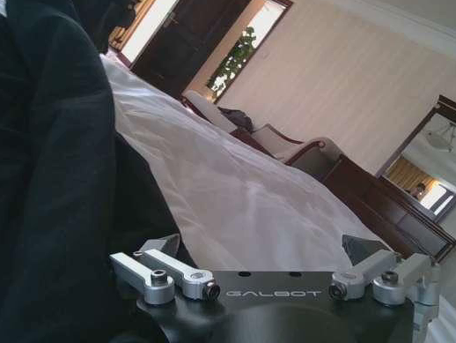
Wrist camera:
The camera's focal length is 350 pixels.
the spot at pixel (406, 203) camera distance: 2.73 meters
the spot at pixel (203, 38) ↔ the spot at pixel (449, 283) distance: 4.27 meters
the spot at pixel (274, 53) farther than the spot at pixel (256, 194) by: 3.87 meters
the spot at pixel (449, 283) camera range: 2.81 meters
the spot at pixel (171, 166) distance from viewpoint: 0.46 meters
the spot at pixel (100, 8) depth estimate: 2.95 meters
range the spot at pixel (274, 53) to the spot at pixel (406, 203): 2.62 meters
dist the spot at pixel (256, 194) to the spot at pixel (100, 8): 3.00 meters
